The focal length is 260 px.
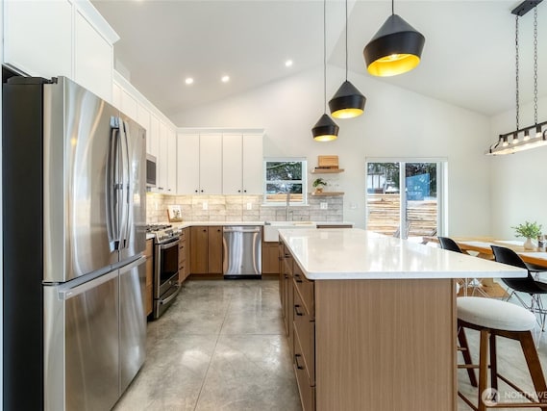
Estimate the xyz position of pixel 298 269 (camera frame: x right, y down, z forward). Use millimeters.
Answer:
(142, 377, 1527)

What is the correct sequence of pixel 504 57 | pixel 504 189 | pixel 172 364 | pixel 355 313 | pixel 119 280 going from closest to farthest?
1. pixel 355 313
2. pixel 119 280
3. pixel 172 364
4. pixel 504 57
5. pixel 504 189

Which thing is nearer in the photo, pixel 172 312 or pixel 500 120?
pixel 172 312

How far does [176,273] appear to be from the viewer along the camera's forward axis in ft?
10.8

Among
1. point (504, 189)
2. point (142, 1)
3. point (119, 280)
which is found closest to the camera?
point (119, 280)

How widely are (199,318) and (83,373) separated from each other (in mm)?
1619

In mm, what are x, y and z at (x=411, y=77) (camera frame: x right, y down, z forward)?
(2392, -2221, 4641)

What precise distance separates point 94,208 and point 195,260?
3058mm

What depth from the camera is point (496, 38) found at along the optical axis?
11.0ft

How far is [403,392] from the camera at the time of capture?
3.84 ft

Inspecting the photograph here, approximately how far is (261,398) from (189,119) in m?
4.55

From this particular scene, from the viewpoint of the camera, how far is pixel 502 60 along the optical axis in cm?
367

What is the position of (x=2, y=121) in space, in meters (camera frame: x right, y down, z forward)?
(-1.22, -0.37, 1.11)

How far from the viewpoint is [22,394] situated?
1112 mm

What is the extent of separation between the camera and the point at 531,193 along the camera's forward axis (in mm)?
4313

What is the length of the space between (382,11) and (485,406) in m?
4.16

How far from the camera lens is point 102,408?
138 centimetres

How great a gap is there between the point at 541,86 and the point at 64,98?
5.57 metres

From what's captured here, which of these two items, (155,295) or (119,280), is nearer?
(119,280)

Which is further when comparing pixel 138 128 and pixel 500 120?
pixel 500 120

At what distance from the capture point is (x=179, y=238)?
3.42m

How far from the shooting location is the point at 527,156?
436cm

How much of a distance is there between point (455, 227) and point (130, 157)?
5649 millimetres
